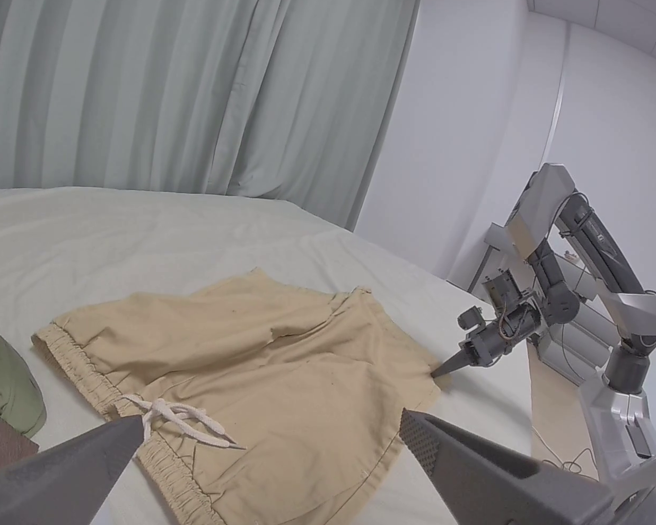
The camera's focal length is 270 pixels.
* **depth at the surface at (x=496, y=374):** 57 cm
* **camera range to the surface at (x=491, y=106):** 189 cm
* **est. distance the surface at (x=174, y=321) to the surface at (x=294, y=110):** 147 cm
